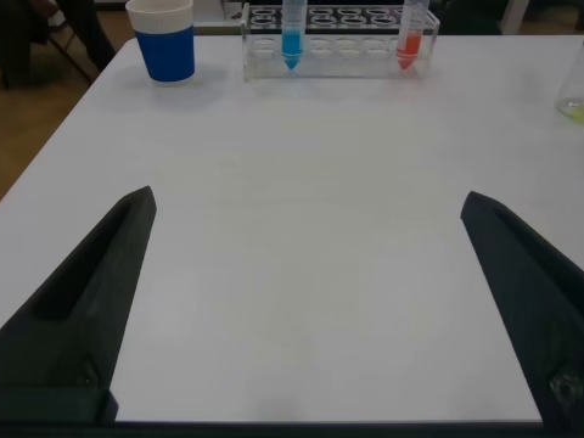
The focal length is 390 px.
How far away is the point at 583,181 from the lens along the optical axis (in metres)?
0.376

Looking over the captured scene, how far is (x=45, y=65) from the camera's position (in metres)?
2.226

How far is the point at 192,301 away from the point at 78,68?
220.9cm

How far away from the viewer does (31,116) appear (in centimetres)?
181.8

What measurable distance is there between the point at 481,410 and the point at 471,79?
1.446ft

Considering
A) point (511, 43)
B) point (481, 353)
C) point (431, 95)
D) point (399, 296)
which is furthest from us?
point (511, 43)

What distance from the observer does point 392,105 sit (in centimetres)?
47.0

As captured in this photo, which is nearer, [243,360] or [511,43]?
[243,360]

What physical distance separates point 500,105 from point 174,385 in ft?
1.537

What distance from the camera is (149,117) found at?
17.18 inches

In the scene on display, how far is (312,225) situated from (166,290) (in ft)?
0.408

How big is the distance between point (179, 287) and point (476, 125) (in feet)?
1.189

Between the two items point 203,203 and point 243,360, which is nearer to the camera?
point 243,360

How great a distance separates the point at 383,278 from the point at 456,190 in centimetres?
13.0

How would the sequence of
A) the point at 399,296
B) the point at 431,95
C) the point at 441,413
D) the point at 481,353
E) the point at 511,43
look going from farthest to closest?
the point at 511,43, the point at 431,95, the point at 399,296, the point at 481,353, the point at 441,413

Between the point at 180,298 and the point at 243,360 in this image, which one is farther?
the point at 180,298

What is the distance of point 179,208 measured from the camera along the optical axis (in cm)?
33.2

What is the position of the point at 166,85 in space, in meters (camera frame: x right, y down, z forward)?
(-0.160, -0.169, 0.491)

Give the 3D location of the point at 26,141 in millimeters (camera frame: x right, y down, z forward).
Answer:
(-1171, -340, 1665)

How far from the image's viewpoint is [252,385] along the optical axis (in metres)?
0.229

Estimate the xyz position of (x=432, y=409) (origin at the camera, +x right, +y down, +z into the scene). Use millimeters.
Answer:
(79, 107, 223)

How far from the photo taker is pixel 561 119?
18.01 inches

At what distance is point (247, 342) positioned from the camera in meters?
0.247
